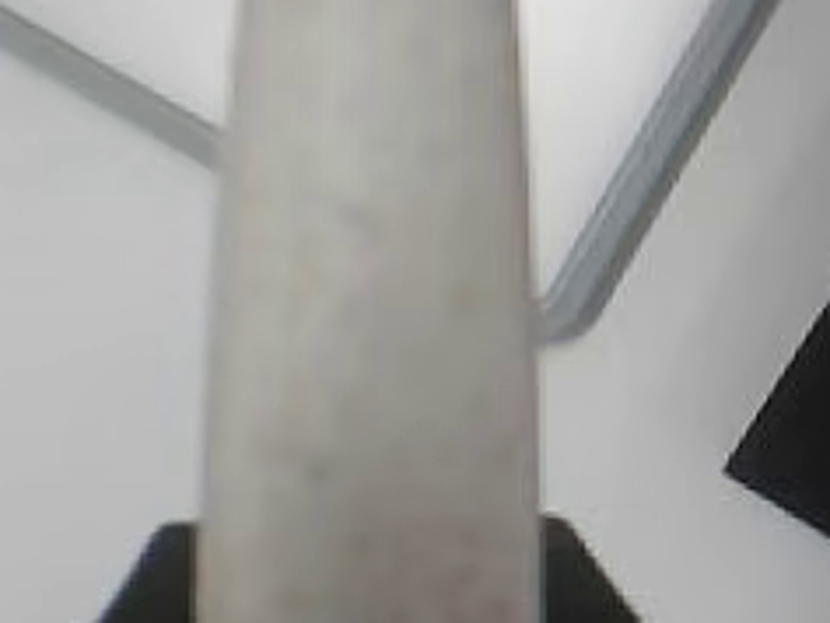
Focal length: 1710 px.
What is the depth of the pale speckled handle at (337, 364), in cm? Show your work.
Physical span ≈ 1.7 cm
Edge pixels: (215, 364), (534, 364)
Span in the image = 534 - 215 = 319 px
Depth = focal length · physical span / span in the image = 1710 · 1.7 / 319 = 9.1 cm
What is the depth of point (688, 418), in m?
0.334
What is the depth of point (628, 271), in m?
0.336
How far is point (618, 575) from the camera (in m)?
0.338
